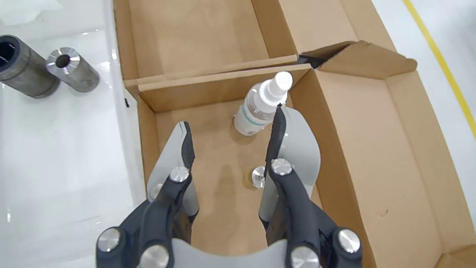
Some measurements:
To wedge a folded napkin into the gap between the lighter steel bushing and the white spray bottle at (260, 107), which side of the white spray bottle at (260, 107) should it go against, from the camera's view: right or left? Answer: Left.
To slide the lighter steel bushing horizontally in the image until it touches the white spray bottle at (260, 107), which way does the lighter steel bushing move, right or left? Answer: Right.
